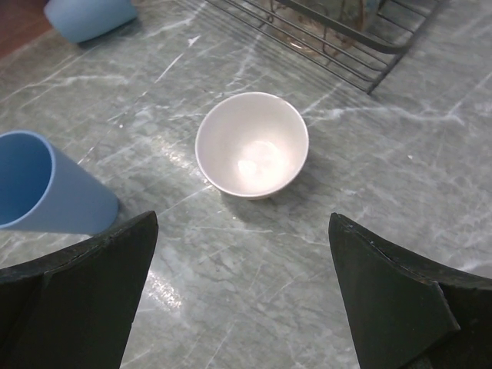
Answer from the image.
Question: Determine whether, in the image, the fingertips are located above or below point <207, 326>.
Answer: above

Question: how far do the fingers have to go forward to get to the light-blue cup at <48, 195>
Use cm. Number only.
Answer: 6.6

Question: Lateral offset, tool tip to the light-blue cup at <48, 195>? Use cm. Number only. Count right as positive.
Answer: -16.1

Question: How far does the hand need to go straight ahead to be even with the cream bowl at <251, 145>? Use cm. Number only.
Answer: 18.7

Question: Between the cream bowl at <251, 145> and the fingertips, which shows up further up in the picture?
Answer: the cream bowl at <251, 145>

